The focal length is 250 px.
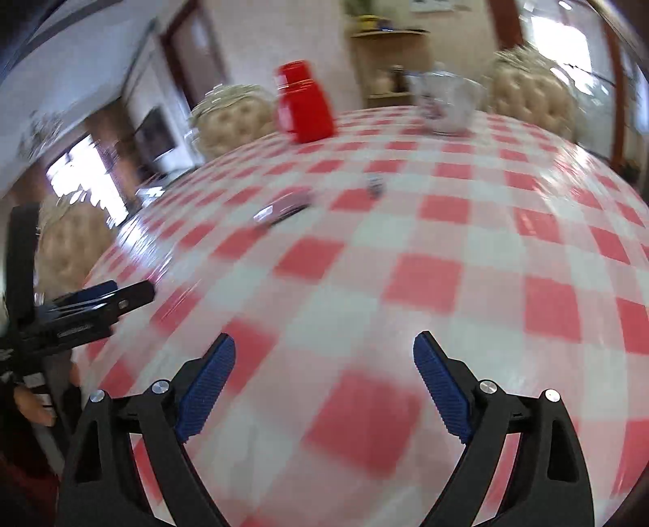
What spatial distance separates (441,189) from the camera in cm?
28.1

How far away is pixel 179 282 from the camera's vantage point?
273 mm

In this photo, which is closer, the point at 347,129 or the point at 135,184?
the point at 347,129

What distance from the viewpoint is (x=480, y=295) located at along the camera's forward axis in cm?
16.1

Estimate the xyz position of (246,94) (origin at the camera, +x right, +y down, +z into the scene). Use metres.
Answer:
(-0.456, -1.007, 1.125)

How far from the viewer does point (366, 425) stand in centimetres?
12.0

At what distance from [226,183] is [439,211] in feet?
1.540

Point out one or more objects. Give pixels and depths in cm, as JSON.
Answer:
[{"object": "sweet", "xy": [373, 186], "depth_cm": 32.5}, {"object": "red lidded jar", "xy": [303, 106], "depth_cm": 54.2}, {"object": "packet", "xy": [283, 208], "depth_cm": 30.5}, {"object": "white flowered teapot", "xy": [444, 106], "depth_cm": 38.8}]

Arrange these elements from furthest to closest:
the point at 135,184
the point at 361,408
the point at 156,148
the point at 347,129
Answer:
1. the point at 135,184
2. the point at 156,148
3. the point at 347,129
4. the point at 361,408

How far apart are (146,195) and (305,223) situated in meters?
4.225

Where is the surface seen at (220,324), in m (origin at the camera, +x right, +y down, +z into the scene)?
(-0.094, 0.050, 0.205)

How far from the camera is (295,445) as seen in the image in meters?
0.119

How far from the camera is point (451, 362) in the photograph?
83mm

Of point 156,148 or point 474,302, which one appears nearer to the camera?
point 474,302

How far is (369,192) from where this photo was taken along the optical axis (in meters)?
0.314

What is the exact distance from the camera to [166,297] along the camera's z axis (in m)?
0.256

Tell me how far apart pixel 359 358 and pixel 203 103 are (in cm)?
149.5

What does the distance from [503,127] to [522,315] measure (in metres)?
0.619
